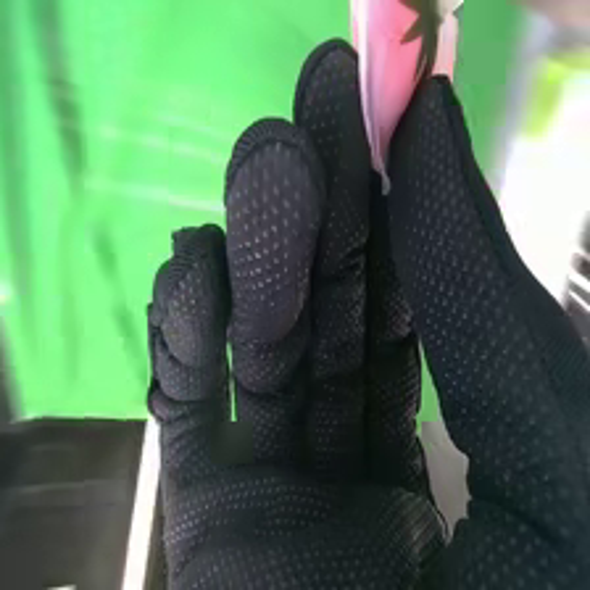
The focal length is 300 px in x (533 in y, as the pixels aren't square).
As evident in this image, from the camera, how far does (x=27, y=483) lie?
72.69 inches

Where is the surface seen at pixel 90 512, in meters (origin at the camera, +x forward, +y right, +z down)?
(1.817, -1.277, 0.761)

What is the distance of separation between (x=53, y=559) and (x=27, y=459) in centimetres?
49.9

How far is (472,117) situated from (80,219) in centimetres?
154.0

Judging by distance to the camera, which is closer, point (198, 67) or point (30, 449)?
point (198, 67)

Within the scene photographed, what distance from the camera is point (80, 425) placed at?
205.9 cm

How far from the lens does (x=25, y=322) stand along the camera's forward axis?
1.04m

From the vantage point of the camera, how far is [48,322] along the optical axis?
1.05 m

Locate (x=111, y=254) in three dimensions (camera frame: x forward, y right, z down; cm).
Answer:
(104.6, -65.8, -7.8)

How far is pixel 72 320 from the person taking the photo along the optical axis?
1.06 meters

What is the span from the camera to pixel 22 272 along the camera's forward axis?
3.333 feet

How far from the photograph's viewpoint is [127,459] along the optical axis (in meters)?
1.99

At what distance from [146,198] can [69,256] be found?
11.45 inches

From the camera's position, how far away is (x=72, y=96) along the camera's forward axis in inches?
37.17

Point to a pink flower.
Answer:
(383, 72)

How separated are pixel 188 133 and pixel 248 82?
0.748 feet

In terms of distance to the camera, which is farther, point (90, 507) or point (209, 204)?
point (90, 507)

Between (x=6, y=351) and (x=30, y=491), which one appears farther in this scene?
(x=30, y=491)
